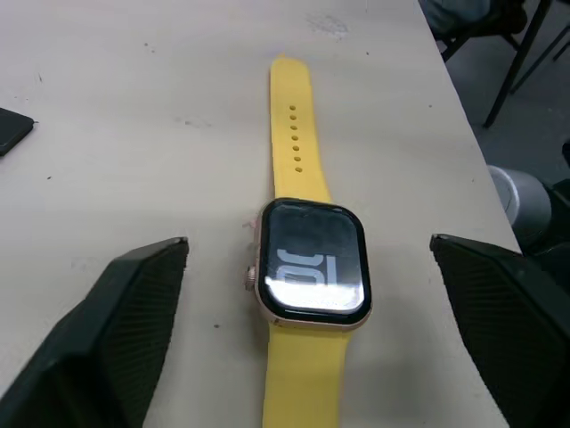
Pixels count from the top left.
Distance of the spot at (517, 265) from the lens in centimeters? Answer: Roughly 7.0 centimeters.
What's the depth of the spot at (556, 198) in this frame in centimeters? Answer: Roughly 28.8 centimeters.
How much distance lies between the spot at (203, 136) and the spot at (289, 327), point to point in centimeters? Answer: Roughly 10.0 centimeters.
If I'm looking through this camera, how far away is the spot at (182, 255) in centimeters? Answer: Roughly 9.9 centimeters.
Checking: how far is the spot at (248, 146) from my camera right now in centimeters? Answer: Roughly 15.8 centimeters.
